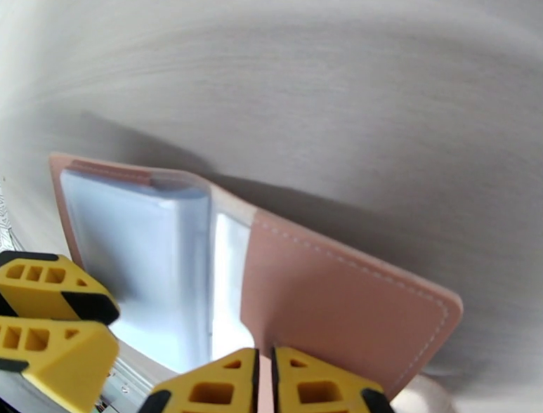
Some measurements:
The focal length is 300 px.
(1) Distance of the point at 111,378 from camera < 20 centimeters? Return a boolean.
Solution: false
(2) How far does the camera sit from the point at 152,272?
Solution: about 9 centimeters
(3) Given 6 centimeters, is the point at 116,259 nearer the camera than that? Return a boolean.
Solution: false
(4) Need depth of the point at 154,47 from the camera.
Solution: about 8 centimeters
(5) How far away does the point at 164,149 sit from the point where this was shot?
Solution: about 9 centimeters
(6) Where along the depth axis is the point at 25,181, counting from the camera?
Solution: about 21 centimeters
